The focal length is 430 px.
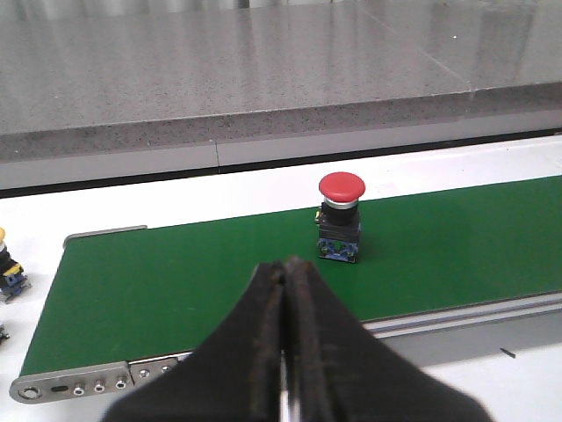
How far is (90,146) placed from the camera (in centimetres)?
57.8

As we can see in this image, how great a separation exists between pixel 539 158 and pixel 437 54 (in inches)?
9.79

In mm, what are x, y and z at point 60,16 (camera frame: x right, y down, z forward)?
(-540, -426, 1057)

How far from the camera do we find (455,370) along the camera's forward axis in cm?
36.7

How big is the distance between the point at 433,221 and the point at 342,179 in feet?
0.40

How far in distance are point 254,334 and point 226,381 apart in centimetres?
1.5

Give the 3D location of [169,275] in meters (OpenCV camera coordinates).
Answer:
(-0.099, 0.073, 0.377)

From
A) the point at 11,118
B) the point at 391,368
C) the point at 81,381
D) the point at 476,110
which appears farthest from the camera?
the point at 476,110

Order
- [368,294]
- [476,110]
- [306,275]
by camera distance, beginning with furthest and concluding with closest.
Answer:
[476,110] → [368,294] → [306,275]

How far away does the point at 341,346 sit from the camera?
0.243 ft

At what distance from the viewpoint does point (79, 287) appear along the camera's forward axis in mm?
369

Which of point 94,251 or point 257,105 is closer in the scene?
point 94,251

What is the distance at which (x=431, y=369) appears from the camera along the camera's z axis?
0.37 metres

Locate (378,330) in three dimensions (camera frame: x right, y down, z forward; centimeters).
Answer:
(7.5, 10.7, 33.4)

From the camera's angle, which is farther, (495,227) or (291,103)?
(291,103)

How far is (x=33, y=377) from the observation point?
29.7 cm

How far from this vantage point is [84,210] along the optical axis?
1.873ft

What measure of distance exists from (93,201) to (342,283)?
15.10 inches

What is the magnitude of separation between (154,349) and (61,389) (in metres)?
0.07

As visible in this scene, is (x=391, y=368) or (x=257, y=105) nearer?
(x=391, y=368)

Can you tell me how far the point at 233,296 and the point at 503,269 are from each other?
0.749 feet

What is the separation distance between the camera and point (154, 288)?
0.36 m

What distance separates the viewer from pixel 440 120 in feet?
2.09
